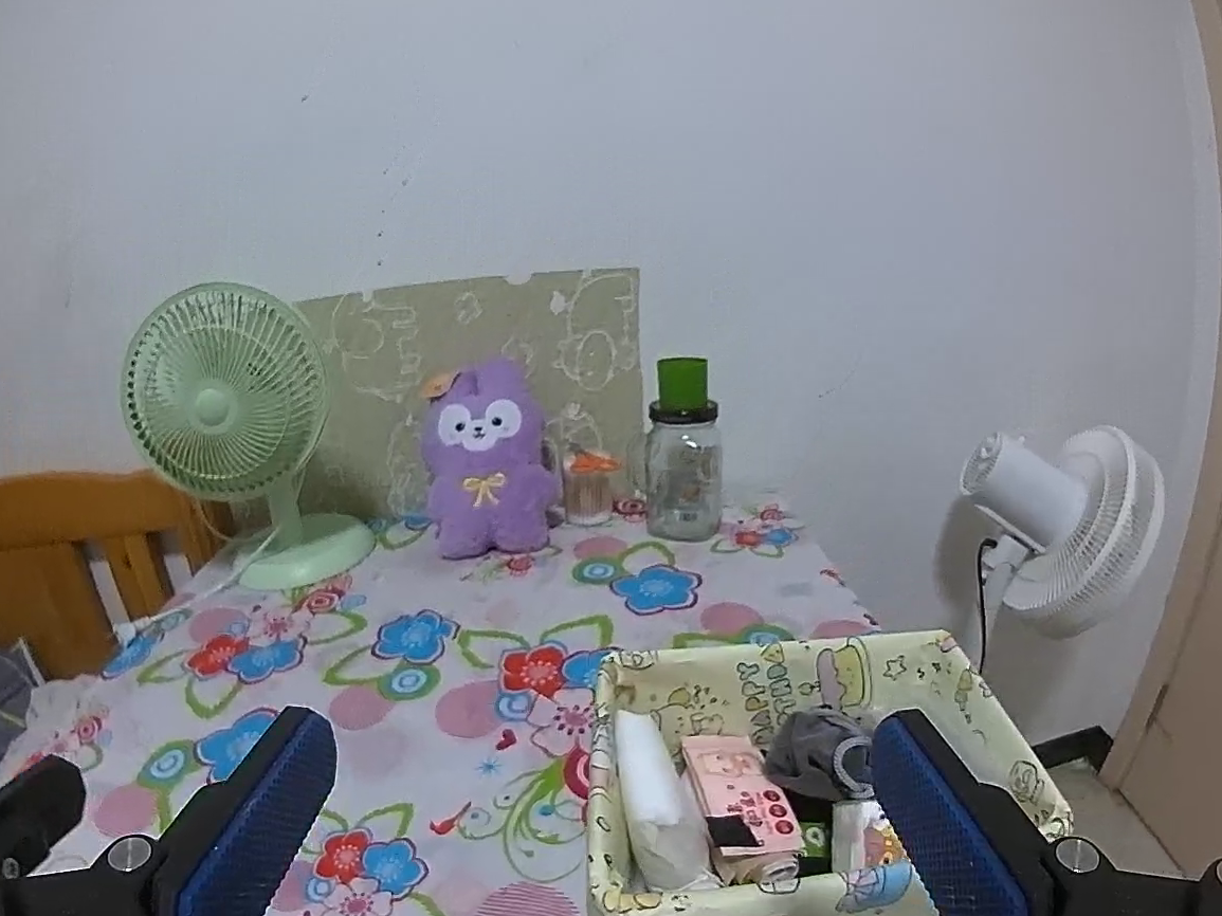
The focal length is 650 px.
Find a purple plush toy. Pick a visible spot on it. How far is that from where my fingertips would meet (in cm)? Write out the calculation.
Where the fingertips would meet: at (606, 708), depth ≈ 12.9 cm
Purple plush toy: at (491, 461), depth ≈ 66.9 cm
Ahead = object depth - fingertip depth = 66.9 - 12.9 = 54.0 cm
Right of the fingertips ≈ -11.4 cm
Down from the fingertips ≈ -10.6 cm
Total distance = √(ahead² + right² + down²) = √(54.0² + (-11.4)² + (-10.6)²) = 56.2 cm
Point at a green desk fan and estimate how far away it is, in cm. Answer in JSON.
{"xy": [232, 429], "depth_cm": 52.7}
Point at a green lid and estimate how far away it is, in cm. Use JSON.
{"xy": [682, 383], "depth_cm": 63.3}
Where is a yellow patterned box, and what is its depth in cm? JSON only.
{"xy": [819, 821], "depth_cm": 28.8}
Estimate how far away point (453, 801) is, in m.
0.36
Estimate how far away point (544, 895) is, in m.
0.30
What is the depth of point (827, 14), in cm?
58.6
